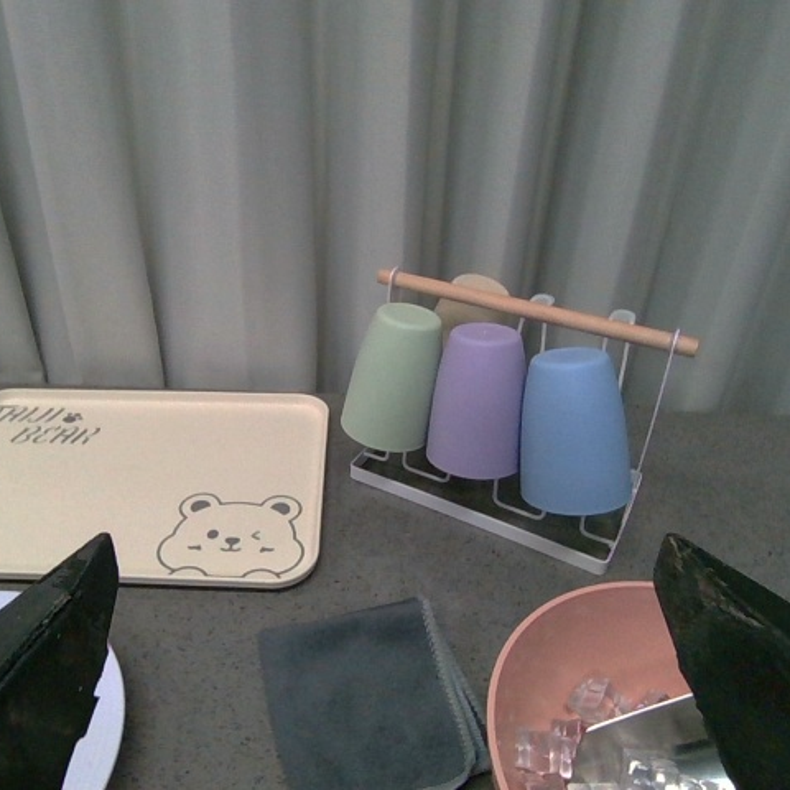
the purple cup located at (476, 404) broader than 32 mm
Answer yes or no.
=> Yes.
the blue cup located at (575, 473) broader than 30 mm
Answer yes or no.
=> Yes.
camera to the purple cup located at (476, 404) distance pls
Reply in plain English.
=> The camera sees the purple cup located at (476, 404) at a depth of 48.5 cm.
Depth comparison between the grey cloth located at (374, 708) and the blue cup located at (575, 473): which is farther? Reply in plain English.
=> Ranking the grey cloth located at (374, 708) and the blue cup located at (575, 473) by depth, the farther comes out as the blue cup.
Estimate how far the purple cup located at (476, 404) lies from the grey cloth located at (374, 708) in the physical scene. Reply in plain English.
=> The distance separating the grey cloth located at (374, 708) and the purple cup located at (476, 404) is roughly 22.1 cm.
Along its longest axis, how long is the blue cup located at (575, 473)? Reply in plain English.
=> Measured end to end, the blue cup located at (575, 473) is approximately 11.7 cm.
